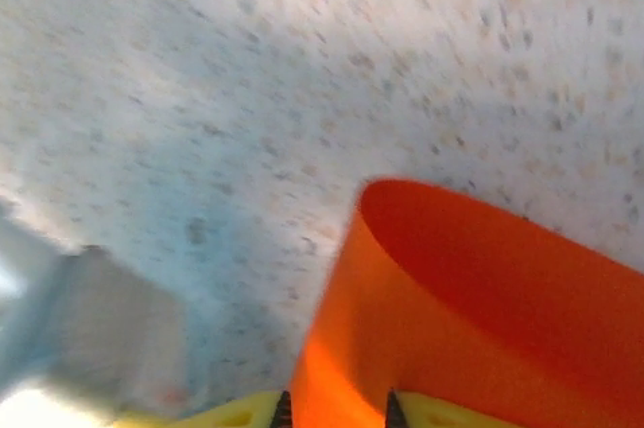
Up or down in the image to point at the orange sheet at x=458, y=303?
up
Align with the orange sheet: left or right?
right
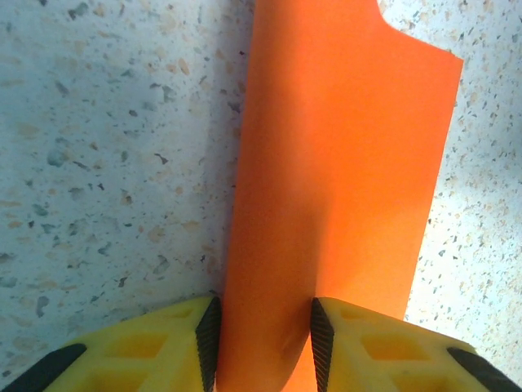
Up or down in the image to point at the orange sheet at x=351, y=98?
up
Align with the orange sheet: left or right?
right
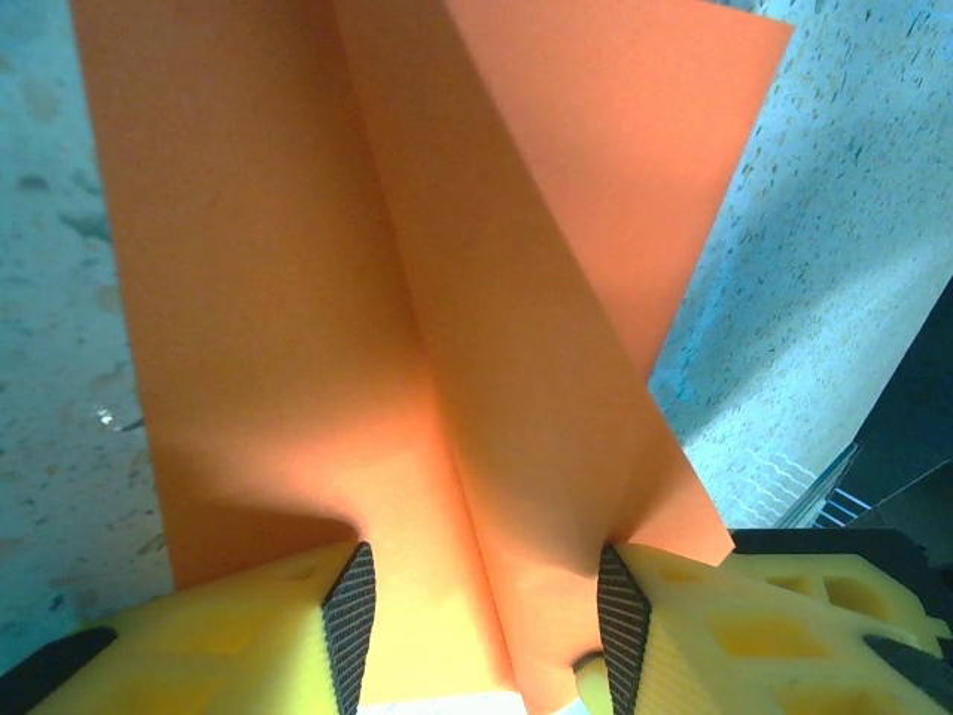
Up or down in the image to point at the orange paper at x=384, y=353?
up
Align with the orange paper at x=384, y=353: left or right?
left
